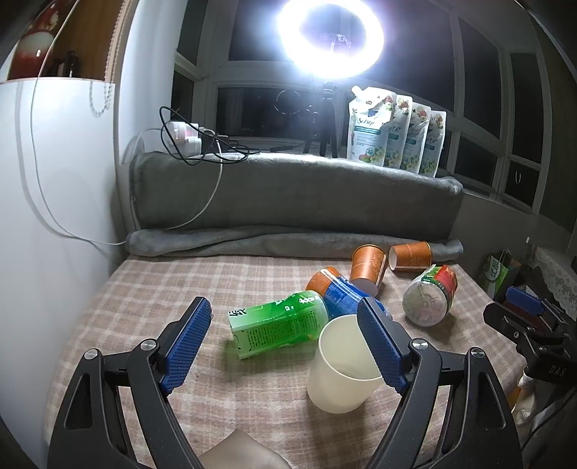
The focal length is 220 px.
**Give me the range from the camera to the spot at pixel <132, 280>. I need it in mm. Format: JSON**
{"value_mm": 339}

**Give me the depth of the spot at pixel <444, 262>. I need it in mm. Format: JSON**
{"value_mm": 477}

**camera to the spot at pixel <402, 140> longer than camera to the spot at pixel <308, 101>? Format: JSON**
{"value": false}

